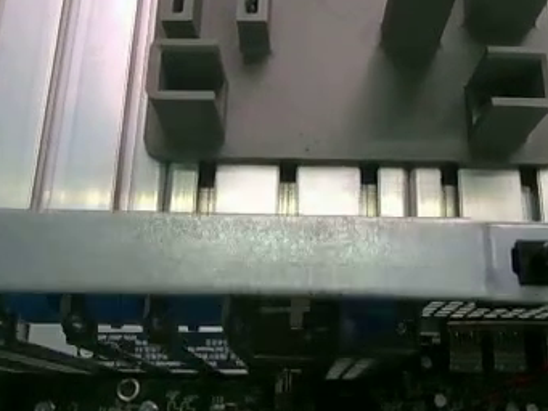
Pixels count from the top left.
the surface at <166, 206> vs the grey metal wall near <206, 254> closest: grey metal wall near <206, 254>
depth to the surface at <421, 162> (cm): 30.8
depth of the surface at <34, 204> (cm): 31.1
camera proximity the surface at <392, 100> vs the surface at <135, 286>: surface at <135, 286>
